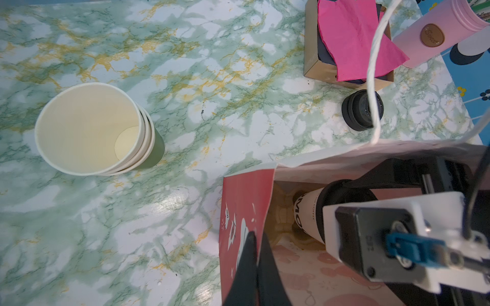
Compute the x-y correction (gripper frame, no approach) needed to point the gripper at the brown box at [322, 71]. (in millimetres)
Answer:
right by 156, then up by 46
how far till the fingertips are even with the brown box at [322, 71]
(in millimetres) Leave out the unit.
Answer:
351
